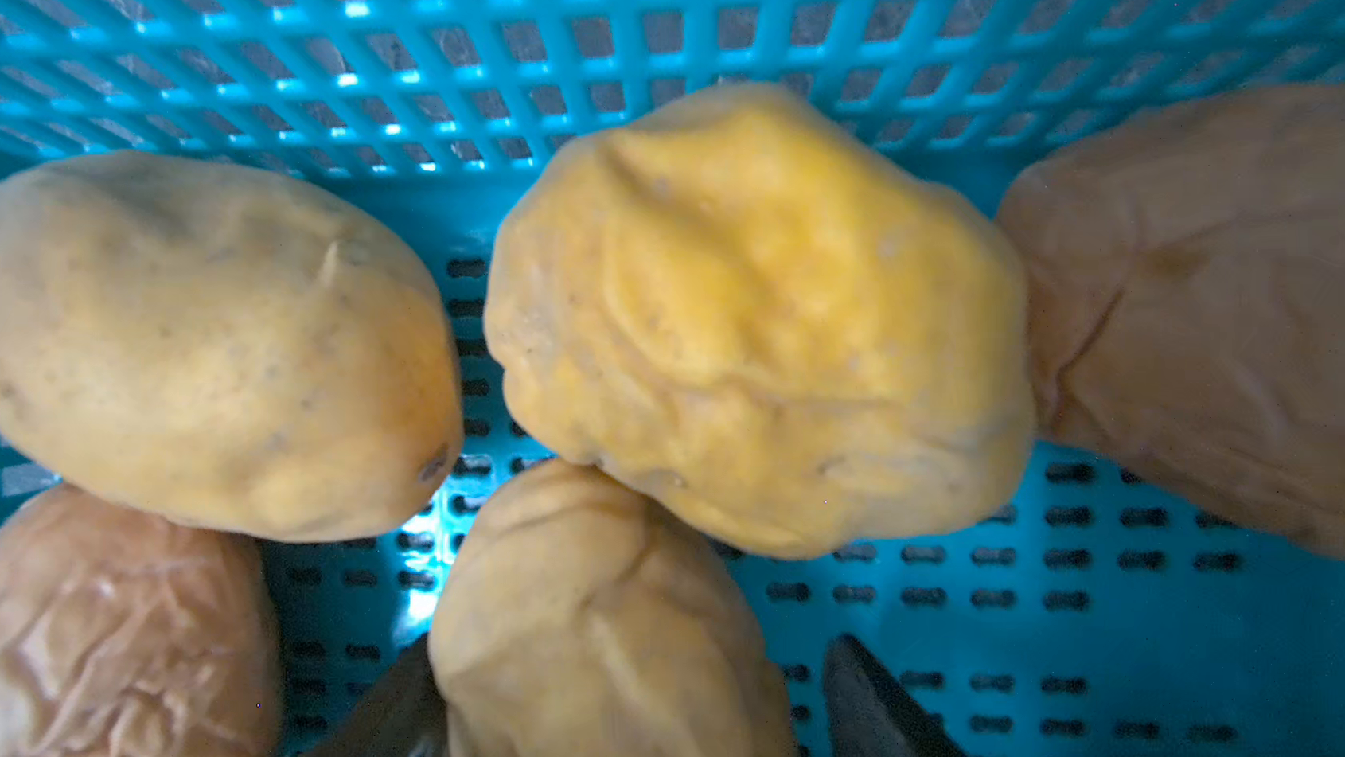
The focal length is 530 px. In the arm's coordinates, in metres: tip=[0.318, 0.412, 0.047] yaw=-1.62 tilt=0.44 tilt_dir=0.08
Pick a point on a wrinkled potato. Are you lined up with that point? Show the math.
Wrinkled potato: pixel (590, 710)
Going straight down, the gripper lands at: (651, 657)
Offset right in the picture ≈ -0.006 m
Offset up in the picture ≈ 0.008 m (as if seen from straight overhead; perspective puts the point's pixel below the landing spot)
Picture right, in the arm's axes = (cos(yaw), sin(yaw)) = (cos(-1.62), sin(-1.62)) = (-0.049, -0.999)
Picture up, in the arm's axes = (-sin(yaw), cos(yaw)) = (0.999, -0.049)
Move = offset right × picture right + offset up × picture up = -0.006 × (-0.049, -0.999) + 0.008 × (0.999, -0.049) = (0.008, 0.006) m
Target = tip + move = (0.318, 0.412) + (0.008, 0.006) = (0.326, 0.418) m
Distance to move = √(0.008² + 0.006²) = 0.010 m
Lined up (within 0.02 m)? 0.010 < 0.02, so yes
